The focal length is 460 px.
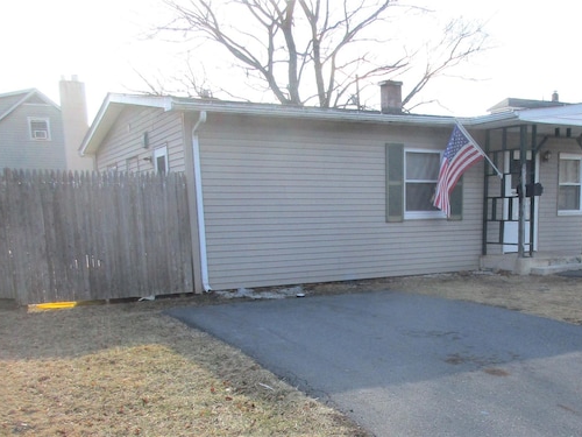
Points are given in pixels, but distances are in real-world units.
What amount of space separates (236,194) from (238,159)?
1.86ft

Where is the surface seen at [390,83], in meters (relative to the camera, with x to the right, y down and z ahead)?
(2.09, -2.84, 9.60)

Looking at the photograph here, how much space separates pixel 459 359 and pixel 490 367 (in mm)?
306

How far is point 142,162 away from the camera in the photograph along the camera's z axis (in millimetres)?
9629

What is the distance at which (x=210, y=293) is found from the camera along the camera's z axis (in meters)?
7.43

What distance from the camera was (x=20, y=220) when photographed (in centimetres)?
651

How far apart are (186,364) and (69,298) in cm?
339

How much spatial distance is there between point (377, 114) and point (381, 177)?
1169mm

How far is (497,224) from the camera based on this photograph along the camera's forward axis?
9508 millimetres

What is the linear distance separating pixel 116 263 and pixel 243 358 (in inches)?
136

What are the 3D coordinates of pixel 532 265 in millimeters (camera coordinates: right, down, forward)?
(4703, 906, 8753)

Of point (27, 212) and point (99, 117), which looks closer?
point (27, 212)

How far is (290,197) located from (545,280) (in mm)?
4863

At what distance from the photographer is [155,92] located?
18895 millimetres

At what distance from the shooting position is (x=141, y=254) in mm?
7083

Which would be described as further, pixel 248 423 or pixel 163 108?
pixel 163 108

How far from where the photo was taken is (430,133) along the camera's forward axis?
8.90 metres

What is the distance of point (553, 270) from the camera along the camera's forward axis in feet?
28.8

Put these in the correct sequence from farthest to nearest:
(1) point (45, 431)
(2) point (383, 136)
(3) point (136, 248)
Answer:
(2) point (383, 136) → (3) point (136, 248) → (1) point (45, 431)

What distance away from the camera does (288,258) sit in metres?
7.96

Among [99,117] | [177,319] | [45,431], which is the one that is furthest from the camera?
[99,117]

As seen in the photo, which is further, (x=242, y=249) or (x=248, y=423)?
(x=242, y=249)

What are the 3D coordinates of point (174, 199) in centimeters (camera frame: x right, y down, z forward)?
(-180, -29, 724)
